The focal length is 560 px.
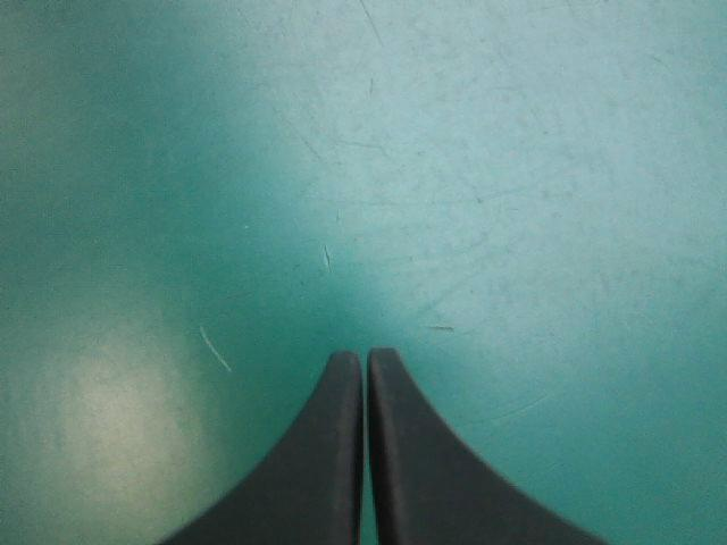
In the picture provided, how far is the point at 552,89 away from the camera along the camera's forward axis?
0.722 feet

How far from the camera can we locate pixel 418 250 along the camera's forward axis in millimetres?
216

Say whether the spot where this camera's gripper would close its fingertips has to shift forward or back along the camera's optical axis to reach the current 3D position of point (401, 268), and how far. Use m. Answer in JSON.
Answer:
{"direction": "forward", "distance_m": 0.095}

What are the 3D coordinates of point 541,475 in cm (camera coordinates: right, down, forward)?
(6.8, 8.6, 21.1)

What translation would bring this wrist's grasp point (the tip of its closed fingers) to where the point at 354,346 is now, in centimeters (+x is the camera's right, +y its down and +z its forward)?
(-0.3, 0.7, 9.3)

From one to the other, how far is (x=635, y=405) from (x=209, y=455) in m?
0.161

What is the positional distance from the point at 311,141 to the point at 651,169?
0.132 meters

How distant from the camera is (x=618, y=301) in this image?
21.6 cm

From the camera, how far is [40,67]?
218 mm

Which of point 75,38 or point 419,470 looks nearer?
point 419,470

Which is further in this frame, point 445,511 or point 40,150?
point 40,150

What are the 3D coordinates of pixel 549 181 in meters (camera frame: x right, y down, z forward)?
(0.074, -0.025, 0.218)

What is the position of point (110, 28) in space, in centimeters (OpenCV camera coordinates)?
(-9.6, -8.3, 21.9)

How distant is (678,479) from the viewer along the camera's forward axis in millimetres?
213

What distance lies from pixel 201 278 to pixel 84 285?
0.043 meters

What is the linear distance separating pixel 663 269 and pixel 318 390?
0.172 meters

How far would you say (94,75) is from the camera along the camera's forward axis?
218mm

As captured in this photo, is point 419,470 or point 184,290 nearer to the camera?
point 419,470

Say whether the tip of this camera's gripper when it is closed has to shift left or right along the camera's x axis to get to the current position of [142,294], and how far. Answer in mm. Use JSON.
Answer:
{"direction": "left", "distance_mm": 83}

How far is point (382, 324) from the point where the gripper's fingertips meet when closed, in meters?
0.094

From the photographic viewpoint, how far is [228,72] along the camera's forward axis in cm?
21.9

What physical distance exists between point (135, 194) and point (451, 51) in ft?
0.439

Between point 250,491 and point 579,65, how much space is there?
0.678 ft

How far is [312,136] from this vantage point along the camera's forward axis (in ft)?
0.715

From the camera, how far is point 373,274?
0.215 metres
